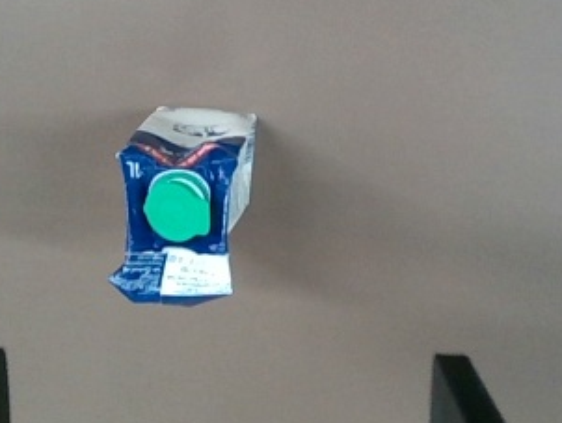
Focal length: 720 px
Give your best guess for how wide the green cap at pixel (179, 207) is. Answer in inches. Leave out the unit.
1.2
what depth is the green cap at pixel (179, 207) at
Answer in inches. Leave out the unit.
13.2
